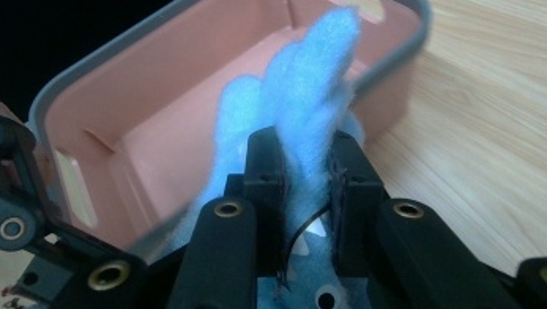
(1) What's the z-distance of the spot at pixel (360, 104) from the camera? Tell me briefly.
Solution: 8.5 inches or so.
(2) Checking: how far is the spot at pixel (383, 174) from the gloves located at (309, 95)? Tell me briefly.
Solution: Best guess: 7.8 inches.
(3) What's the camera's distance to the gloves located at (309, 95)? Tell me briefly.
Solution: It's 3.0 inches away.
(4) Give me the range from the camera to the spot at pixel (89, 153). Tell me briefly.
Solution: Depth: 12.0 inches.
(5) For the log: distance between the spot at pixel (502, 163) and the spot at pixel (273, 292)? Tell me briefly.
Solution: Somewhere around 8.9 inches.
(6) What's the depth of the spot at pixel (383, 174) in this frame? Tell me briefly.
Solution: Around 10.1 inches.
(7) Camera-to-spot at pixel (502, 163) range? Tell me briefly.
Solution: Around 9.5 inches.
